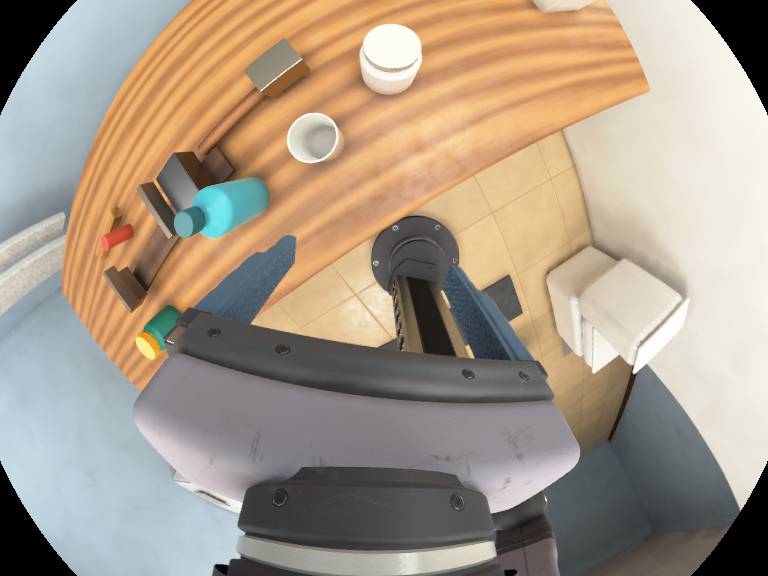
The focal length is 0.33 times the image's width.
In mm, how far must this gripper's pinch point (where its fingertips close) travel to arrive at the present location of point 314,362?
145

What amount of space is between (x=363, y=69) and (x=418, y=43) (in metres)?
0.08

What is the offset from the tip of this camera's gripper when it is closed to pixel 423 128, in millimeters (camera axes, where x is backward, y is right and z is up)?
(-133, 71, 229)

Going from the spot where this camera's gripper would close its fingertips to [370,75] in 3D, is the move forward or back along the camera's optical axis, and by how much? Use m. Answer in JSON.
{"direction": "forward", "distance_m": 0.037}

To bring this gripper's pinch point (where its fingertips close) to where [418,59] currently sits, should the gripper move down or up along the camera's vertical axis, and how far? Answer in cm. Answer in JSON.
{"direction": "up", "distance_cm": 26.6}

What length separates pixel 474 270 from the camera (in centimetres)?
141.6

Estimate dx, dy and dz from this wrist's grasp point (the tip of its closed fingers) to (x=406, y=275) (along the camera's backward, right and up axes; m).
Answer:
(-1.041, 0.121, 0.041)

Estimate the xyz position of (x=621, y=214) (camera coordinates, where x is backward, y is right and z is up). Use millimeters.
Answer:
(-912, 1297, 401)

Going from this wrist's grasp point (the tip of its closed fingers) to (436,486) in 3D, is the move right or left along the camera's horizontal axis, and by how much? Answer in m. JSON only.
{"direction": "right", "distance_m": 0.019}

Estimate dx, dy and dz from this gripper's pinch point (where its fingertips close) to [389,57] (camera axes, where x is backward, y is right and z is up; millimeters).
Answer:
(1, 16, 244)

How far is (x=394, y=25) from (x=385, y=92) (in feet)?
0.38

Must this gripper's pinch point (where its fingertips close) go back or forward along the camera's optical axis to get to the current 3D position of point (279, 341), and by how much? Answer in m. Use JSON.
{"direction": "back", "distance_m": 0.135}

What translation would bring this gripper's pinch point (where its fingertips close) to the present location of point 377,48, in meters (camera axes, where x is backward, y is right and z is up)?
(0.007, 0.002, 0.255)

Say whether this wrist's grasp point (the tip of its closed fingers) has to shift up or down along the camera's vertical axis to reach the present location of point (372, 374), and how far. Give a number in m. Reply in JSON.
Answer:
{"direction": "down", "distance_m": 0.045}

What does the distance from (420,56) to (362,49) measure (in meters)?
0.07

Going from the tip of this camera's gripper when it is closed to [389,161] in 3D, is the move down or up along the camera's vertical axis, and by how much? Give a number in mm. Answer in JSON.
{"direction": "up", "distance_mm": 178}

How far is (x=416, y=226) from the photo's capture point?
1244mm

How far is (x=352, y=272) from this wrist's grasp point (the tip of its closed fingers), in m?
1.21

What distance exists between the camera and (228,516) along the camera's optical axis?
55.45 inches

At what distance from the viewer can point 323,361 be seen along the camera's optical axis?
6.9 cm
